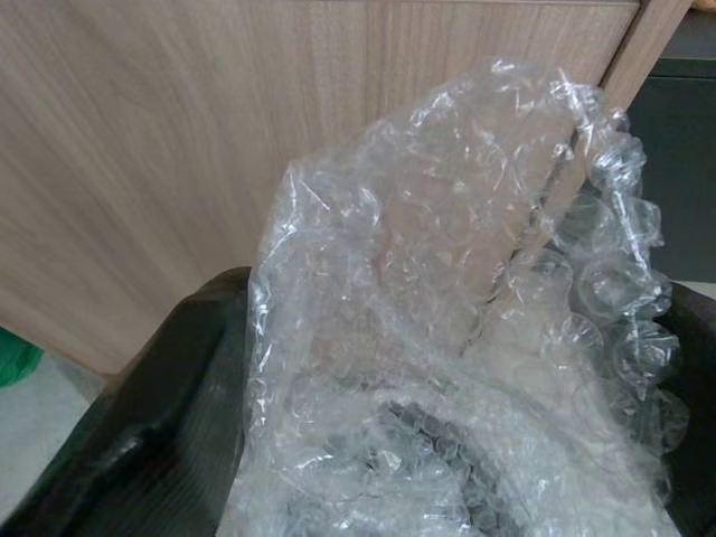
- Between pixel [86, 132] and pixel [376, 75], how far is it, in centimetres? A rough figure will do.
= 15
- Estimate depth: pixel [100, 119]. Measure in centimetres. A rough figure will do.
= 21
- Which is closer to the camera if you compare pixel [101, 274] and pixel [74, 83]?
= pixel [74, 83]
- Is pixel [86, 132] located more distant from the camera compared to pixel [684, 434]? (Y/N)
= Y.
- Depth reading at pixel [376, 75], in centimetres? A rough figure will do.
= 18
